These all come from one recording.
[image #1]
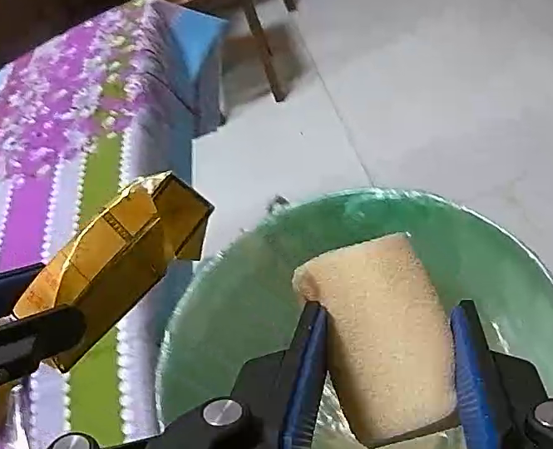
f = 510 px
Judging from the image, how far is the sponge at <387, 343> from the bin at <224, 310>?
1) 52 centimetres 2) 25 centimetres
2) 25 centimetres
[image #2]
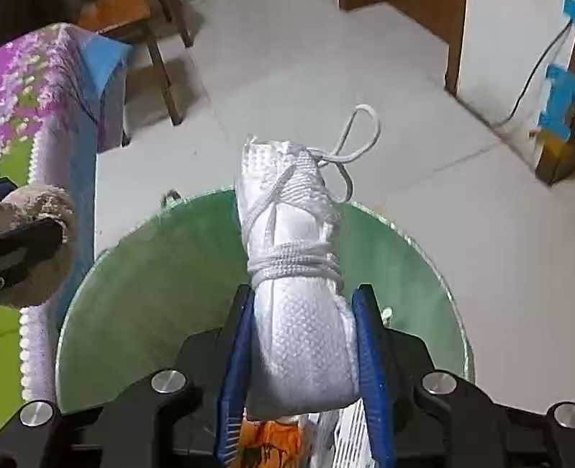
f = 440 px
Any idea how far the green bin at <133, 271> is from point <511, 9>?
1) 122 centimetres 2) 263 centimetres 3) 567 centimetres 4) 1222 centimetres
1) 122 centimetres
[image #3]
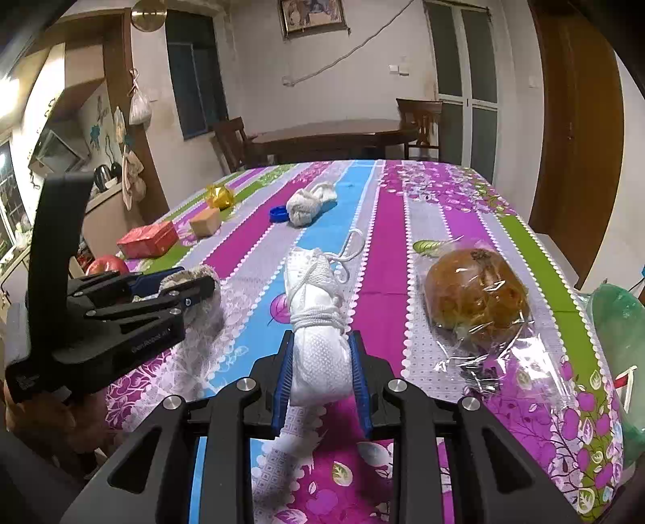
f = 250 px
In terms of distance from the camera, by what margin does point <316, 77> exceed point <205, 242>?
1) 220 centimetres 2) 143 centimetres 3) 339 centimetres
2) 143 centimetres
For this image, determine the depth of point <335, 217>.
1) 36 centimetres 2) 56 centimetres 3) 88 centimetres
1) 36 centimetres
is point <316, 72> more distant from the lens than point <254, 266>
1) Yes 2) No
1) Yes
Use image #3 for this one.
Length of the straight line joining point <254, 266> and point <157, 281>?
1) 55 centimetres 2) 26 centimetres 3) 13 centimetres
3) 13 centimetres
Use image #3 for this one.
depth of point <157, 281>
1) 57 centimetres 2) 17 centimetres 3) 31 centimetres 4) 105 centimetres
2) 17 centimetres
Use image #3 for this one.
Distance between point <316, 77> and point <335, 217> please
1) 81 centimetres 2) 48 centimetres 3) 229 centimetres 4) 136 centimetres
3) 229 centimetres
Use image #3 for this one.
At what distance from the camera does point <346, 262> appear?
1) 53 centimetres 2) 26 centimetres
2) 26 centimetres
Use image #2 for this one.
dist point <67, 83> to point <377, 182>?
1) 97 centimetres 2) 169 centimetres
1) 97 centimetres
